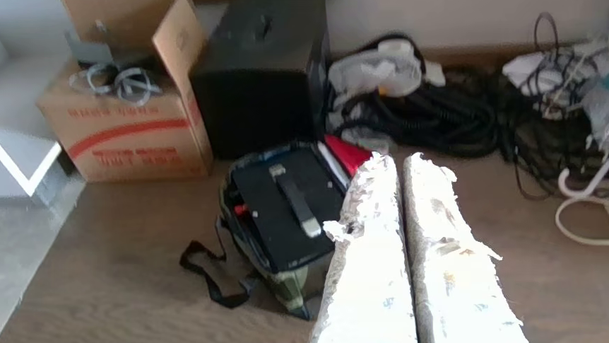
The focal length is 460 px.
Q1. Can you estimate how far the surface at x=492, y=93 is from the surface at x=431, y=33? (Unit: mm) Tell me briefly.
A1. The 3D distance between the surface at x=431, y=33 and the surface at x=492, y=93 comes to 261 mm.

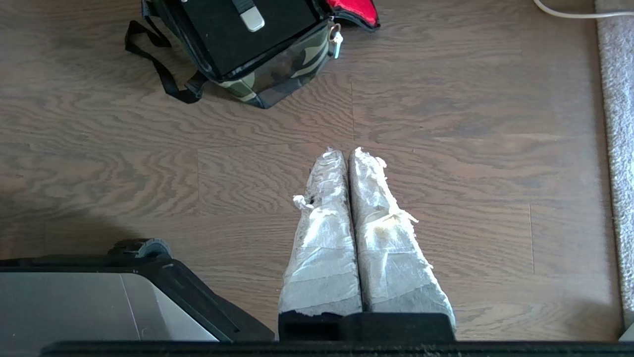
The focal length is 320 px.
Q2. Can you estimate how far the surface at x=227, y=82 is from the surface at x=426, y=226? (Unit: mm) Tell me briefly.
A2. The 3D distance between the surface at x=426, y=226 and the surface at x=227, y=82 comes to 421 mm.

